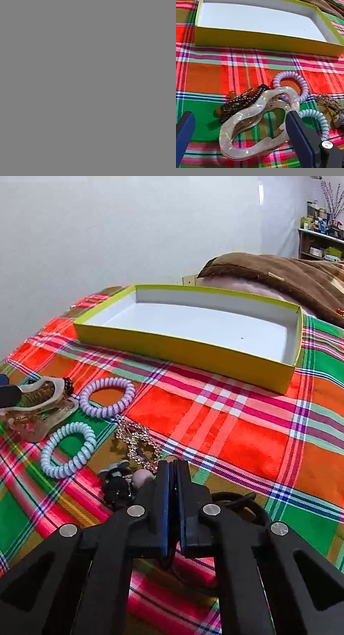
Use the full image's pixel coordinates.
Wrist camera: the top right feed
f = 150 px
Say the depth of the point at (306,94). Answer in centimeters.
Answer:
Looks like 19.8 cm.
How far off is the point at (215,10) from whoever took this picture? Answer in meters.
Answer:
Depth: 0.265 m.
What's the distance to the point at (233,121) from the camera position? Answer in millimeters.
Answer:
Depth: 125 mm.
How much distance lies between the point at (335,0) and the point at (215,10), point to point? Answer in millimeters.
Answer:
Roughly 700 mm.
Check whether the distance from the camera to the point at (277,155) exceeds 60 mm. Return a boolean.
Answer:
true
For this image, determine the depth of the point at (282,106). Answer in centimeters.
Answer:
It's 17.5 cm away.
